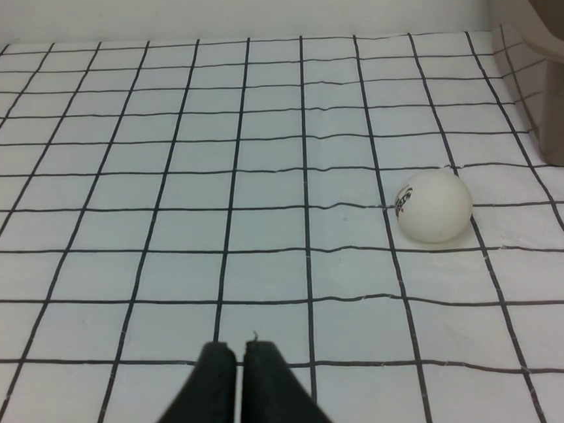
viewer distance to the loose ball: 31 cm
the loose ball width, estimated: 4 cm
